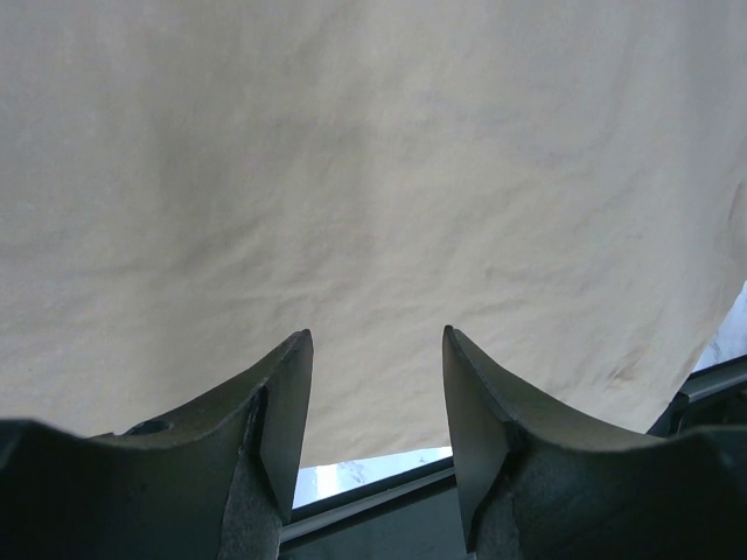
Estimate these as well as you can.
How far forward of the tool tip is the large tan soft-cloth t-shirt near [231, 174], along the tool axis (millimeters)? No need to be exact. Leave out the unit. 107
Which direction and how far sideways to align the fingertips with the large tan soft-cloth t-shirt (millimeters)? No need to be exact. Leave out the unit. Use signs: + is right. -73
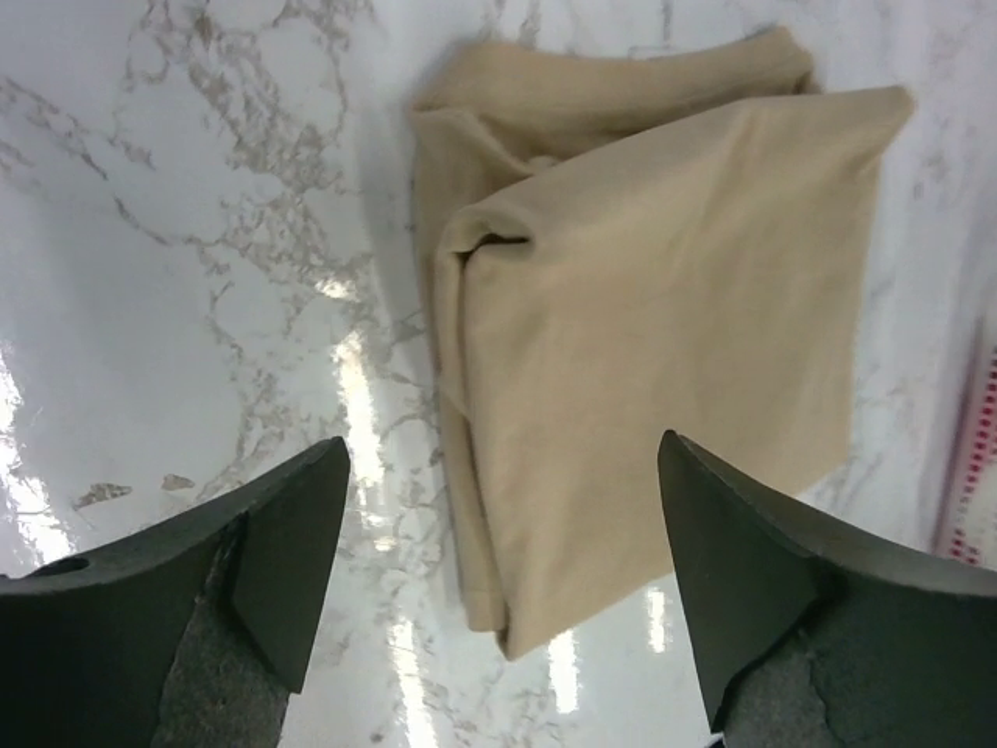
How far forward of the tool tip is the tan cloth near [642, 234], along the tool axis (millimeters)? No need to be exact. Leave out the unit. 98
Which direction and how far sideways to align the fingertips with the tan cloth (millimeters)? No need to be exact. Leave out the unit. Use signs: + is right. +51
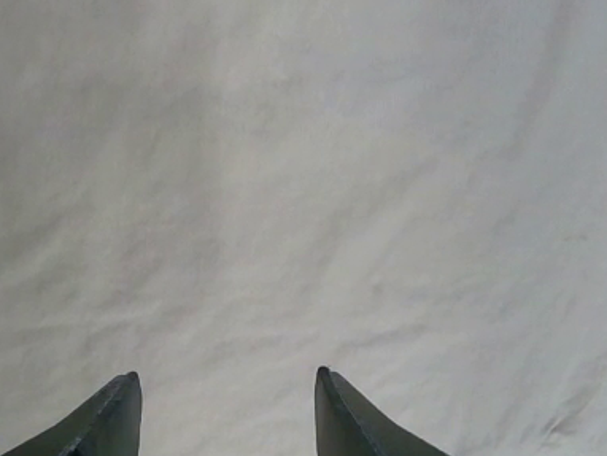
How far forward of the tool tip is the large tan soft-cloth t-shirt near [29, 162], along the tool axis (millimeters)? No need to be exact. Leave out the unit. 106
Which direction and how far sideways to align the fingertips with the large tan soft-cloth t-shirt (millimeters)? No need to be exact. Leave out the unit. Count right as positive. -72
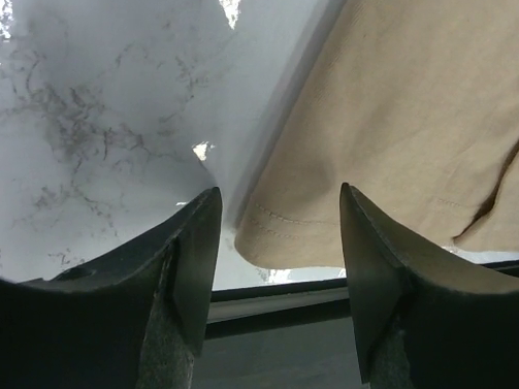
How far forward of the tool tip is the tan cloth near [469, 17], along the tool axis (millimeters)? No need to be exact. Leave out the unit. 57
Which direction and how far sideways to align the fingertips with the tan cloth (millimeters)? No need to be exact. Leave out the unit. Positive means right. +75
